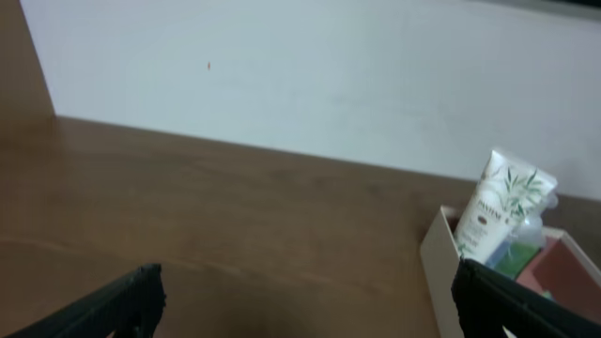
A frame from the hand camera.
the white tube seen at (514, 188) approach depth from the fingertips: 24 cm
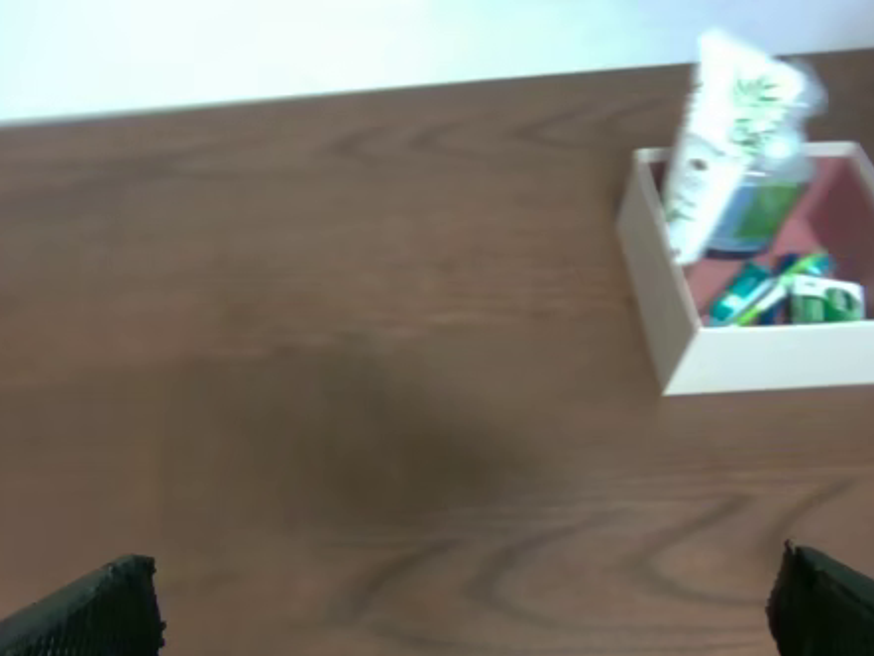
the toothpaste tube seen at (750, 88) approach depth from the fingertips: 39 cm
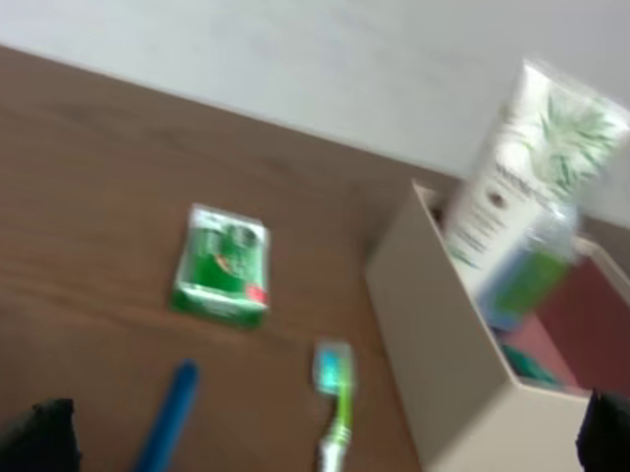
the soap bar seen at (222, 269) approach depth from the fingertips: 23 cm
